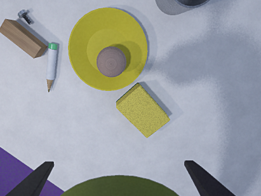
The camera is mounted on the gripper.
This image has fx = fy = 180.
**Question:** By how much, and which way, is the ball off to the side of the gripper, in mm? Answer in JSON. Positive means right.
**Answer:** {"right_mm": -14}

**Question:** From the hand camera, give the ball's vertical offset from the gripper centerline. In mm, please. Answer in JSON. Use signs: + is up.
**Answer:** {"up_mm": 61}

**Question:** Measure the sideways offset of the bolt from the jaws. In mm, please. Answer in JSON. Positive means right.
**Answer:** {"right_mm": -193}

**Question:** I need the distance between the fingertips and the sponge at pixel (142, 111). In mm, please. Answer in JSON.
**Answer:** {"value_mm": 282}

**Question:** The block at pixel (22, 38) is to the right of the end effector, true? Answer in JSON.
**Answer:** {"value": false}

**Question:** How far should the hand move laterally to line up with the plate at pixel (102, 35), in mm? Answer in JSON. Use signs: + is right.
**Answer:** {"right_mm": -35}

**Question:** What is the depth value of the bolt, in mm? Answer in JSON.
**Answer:** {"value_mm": 369}

